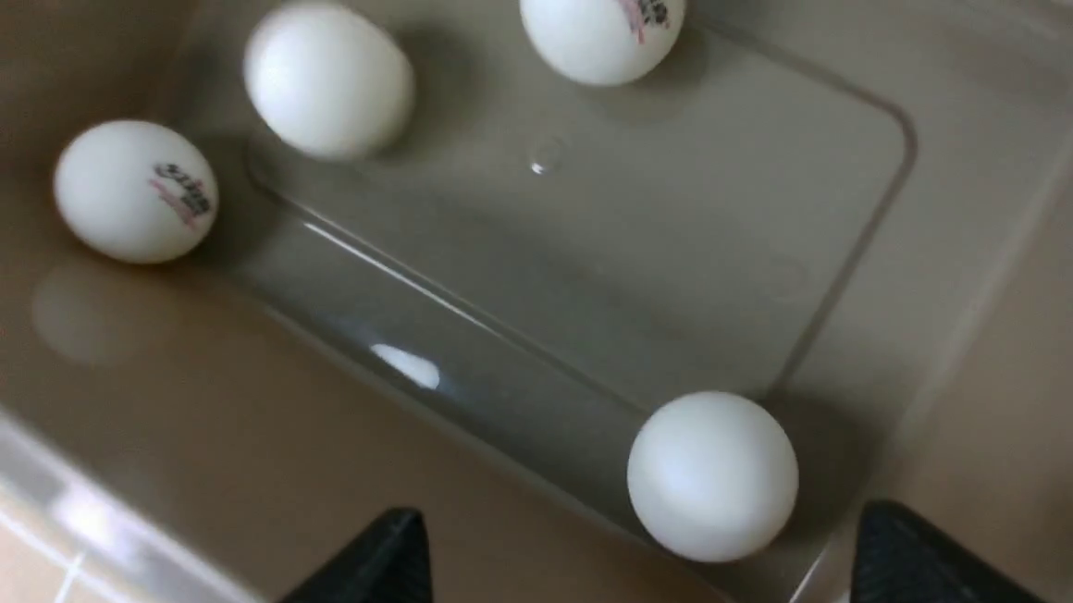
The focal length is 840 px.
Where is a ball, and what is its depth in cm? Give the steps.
Location: (713, 461)
Edges: (627, 477), (797, 477)
Size in the image = 797 - 627 = 170 px
True size ≈ 3.9 cm
Depth = focal length · true size / size in the image = 840 · 3.9 / 170 = 19.3 cm
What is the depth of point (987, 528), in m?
0.163
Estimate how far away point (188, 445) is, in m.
0.182
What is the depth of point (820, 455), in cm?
21.5
